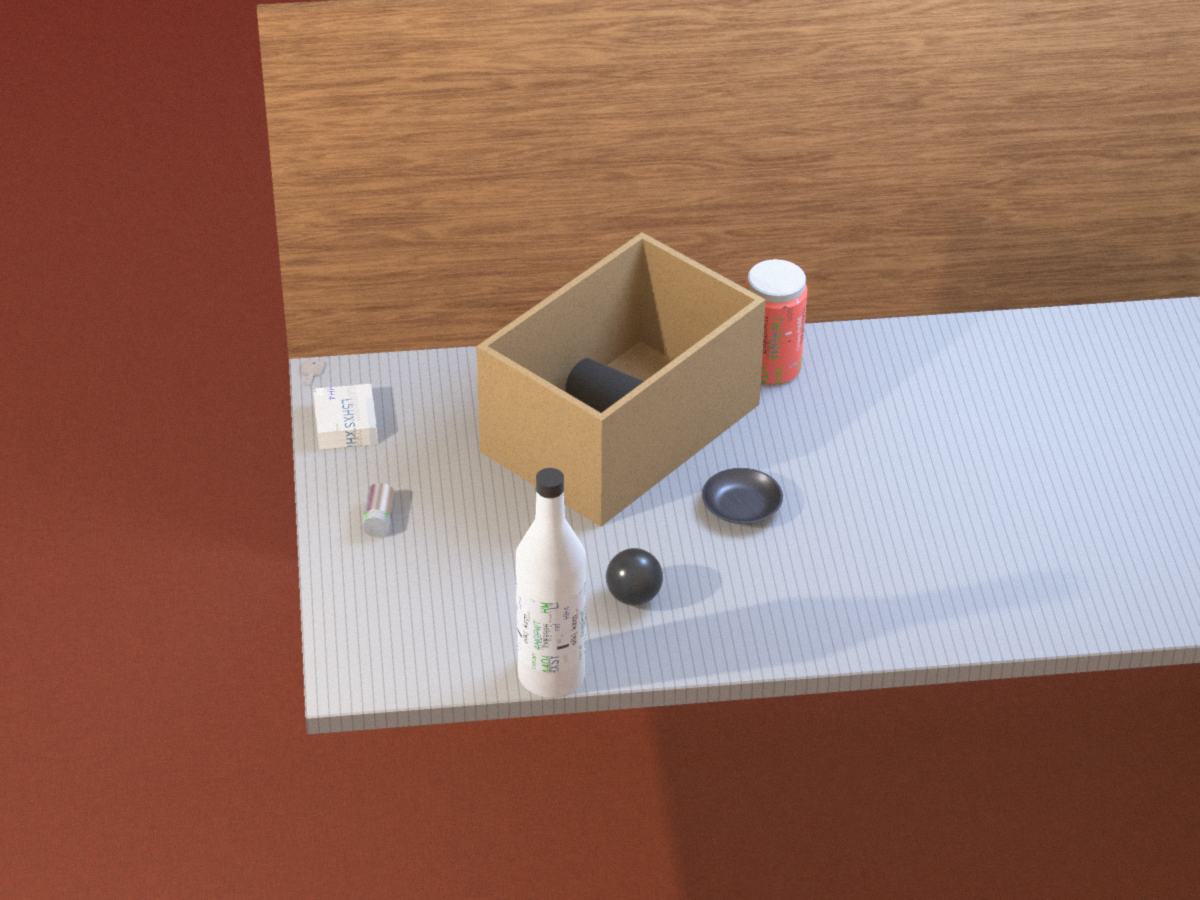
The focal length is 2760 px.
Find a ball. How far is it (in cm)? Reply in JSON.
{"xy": [634, 576], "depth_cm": 316.5}
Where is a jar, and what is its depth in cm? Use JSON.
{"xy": [780, 317], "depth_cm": 342.4}
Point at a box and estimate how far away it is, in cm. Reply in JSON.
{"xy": [345, 416], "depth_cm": 341.0}
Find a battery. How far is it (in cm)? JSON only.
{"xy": [378, 510], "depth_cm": 328.0}
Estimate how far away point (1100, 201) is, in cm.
396.0
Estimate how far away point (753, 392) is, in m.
3.448
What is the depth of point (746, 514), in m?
3.321
